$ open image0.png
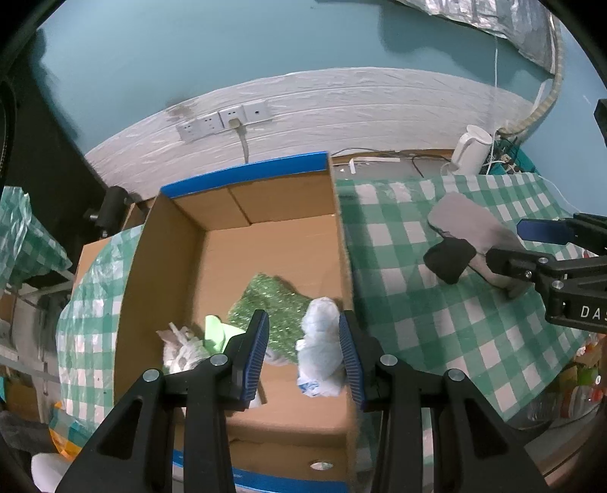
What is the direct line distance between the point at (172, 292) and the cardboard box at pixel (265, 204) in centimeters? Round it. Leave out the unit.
17
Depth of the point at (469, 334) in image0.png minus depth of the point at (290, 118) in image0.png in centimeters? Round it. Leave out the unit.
-47
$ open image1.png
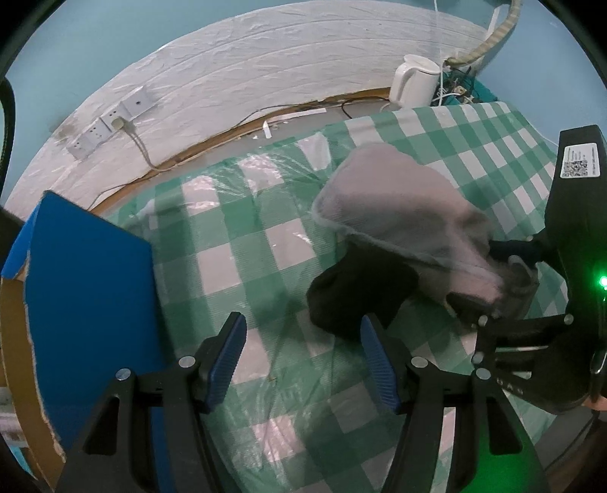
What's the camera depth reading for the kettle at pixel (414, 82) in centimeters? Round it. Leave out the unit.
48
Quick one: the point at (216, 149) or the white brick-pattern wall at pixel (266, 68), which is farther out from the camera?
point at (216, 149)
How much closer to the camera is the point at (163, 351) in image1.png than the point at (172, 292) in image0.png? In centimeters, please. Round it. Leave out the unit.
13
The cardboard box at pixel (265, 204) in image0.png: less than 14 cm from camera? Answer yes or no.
no
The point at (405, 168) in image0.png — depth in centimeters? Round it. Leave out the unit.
86
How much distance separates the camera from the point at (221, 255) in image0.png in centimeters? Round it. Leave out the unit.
32
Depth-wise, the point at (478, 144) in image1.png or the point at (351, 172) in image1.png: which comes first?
point at (351, 172) in image1.png
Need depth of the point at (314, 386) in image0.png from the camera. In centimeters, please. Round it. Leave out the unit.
18
